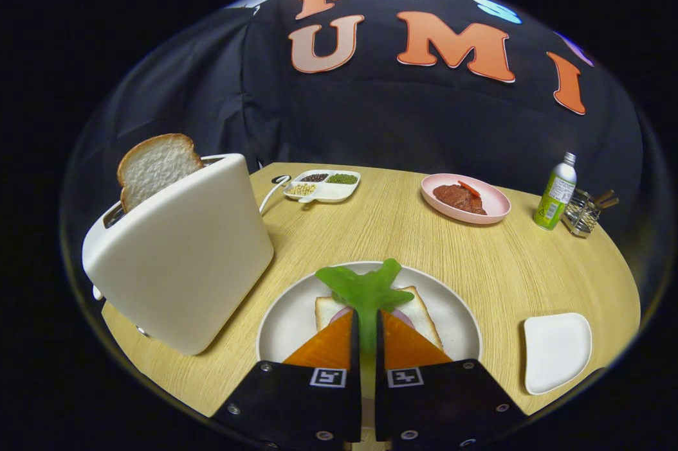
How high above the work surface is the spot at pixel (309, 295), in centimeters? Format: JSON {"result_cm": 3.1}
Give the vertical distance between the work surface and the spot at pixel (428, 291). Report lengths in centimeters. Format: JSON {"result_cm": 2.5}
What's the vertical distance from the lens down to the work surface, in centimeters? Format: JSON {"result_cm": 21.3}
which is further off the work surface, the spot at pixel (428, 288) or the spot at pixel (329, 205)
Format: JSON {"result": "spot at pixel (428, 288)"}
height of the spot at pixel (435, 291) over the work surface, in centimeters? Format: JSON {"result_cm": 2.8}
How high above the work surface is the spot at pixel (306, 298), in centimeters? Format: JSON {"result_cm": 3.0}
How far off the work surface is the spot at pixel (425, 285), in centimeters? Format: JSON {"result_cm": 2.9}
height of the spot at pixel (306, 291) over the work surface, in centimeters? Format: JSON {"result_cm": 3.5}
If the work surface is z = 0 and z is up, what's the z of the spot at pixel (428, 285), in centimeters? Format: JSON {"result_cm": 3.1}
